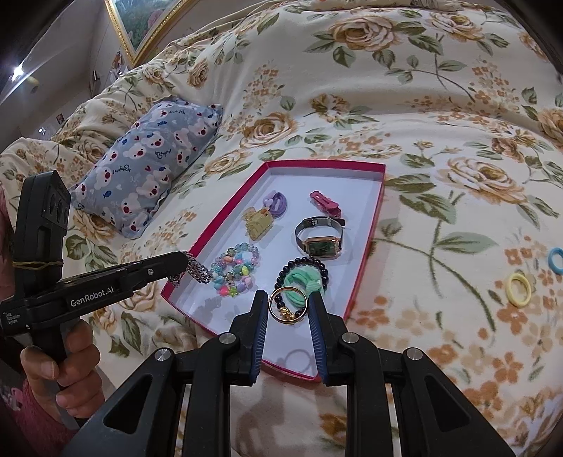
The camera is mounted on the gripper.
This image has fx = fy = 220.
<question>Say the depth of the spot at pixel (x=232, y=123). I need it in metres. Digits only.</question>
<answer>0.623</answer>
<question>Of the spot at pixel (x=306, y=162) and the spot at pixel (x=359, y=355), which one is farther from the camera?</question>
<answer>spot at pixel (x=306, y=162)</answer>
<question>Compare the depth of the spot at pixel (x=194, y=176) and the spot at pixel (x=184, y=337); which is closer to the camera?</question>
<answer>spot at pixel (x=184, y=337)</answer>
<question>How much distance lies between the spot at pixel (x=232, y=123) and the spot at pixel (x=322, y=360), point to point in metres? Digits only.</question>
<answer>0.723</answer>
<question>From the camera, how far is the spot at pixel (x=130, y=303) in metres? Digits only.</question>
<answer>0.335</answer>
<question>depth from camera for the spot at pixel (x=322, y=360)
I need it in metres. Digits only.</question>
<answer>0.074</answer>
